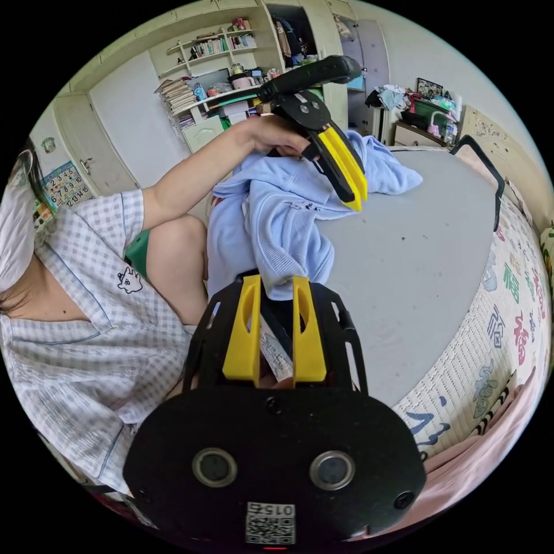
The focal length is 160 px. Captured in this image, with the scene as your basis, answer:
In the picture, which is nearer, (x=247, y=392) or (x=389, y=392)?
(x=247, y=392)

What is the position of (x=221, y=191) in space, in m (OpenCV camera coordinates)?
(-0.109, -0.173, 0.281)

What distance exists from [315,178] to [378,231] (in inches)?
5.60

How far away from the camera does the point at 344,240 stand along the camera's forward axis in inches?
9.47

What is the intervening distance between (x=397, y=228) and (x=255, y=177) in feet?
0.86

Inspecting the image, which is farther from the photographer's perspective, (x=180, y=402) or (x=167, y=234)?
(x=167, y=234)

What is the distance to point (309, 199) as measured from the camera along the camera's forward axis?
0.824 feet

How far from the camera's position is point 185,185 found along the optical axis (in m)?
0.26

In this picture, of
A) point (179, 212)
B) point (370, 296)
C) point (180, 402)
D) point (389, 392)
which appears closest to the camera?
point (180, 402)

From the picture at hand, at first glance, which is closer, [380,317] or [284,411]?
[284,411]

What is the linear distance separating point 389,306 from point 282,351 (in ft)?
0.50

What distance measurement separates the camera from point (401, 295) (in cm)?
18.2

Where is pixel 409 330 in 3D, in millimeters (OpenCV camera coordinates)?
(164, 63, 159)

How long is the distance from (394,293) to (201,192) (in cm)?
37.9

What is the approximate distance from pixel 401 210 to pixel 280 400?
37.1 centimetres

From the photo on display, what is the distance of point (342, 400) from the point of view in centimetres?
4.4

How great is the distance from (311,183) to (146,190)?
0.34 metres

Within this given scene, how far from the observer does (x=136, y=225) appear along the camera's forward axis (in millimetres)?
253

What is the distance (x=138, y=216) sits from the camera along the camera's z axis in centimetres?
24.6

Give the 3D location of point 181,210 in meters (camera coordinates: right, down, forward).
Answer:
(-0.209, -0.151, 0.300)

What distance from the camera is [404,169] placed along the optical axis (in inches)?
9.03

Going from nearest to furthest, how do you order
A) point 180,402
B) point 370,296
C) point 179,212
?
point 180,402 < point 370,296 < point 179,212

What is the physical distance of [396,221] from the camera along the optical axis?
0.24m
